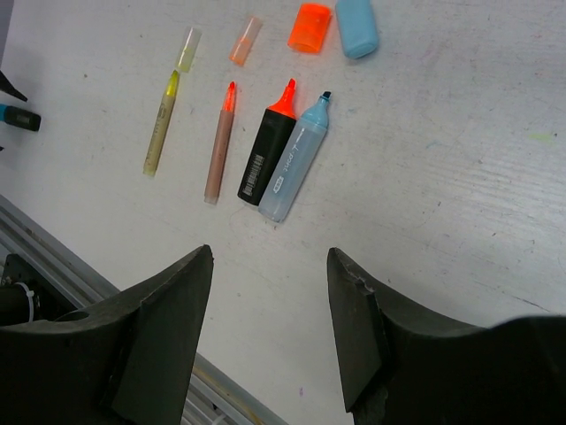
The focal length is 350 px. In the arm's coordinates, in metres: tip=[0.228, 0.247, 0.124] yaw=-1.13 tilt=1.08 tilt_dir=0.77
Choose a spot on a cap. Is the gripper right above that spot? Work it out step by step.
Cap: at (313, 17)
Where the gripper would land: (355, 255)
Error right in the picture ≈ -0.022 m
Error up in the picture ≈ 0.174 m
Picture right, in the arm's axes = (cos(yaw), sin(yaw)) = (cos(-1.13), sin(-1.13)) = (0.427, -0.904)
Picture up, in the arm's axes = (-sin(yaw), cos(yaw)) = (0.904, 0.427)
Move = error right * picture right + error up * picture up = -0.022 * (0.427, -0.904) + 0.174 * (0.904, 0.427) = (0.148, 0.094) m
Target = tip + move = (0.228, 0.247) + (0.148, 0.094) = (0.376, 0.341) m
Distance to move = sqrt(0.148^2 + 0.094^2) = 0.175 m
Lined up (within 0.02 m)? 0.175 >= 0.02, so no
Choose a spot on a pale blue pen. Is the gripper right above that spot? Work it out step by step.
Pale blue pen: at (311, 127)
Where the gripper would land: (355, 255)
Error right in the picture ≈ -0.025 m
Error up in the picture ≈ 0.090 m
Picture right, in the arm's axes = (cos(yaw), sin(yaw)) = (cos(-1.13), sin(-1.13)) = (0.427, -0.904)
Picture up, in the arm's axes = (-sin(yaw), cos(yaw)) = (0.904, 0.427)
Move = error right * picture right + error up * picture up = -0.025 * (0.427, -0.904) + 0.090 * (0.904, 0.427) = (0.071, 0.061) m
Target = tip + move = (0.228, 0.247) + (0.071, 0.061) = (0.299, 0.308) m
Distance to move = sqrt(0.071^2 + 0.061^2) = 0.094 m
Lined up (within 0.02 m)? 0.094 >= 0.02, so no
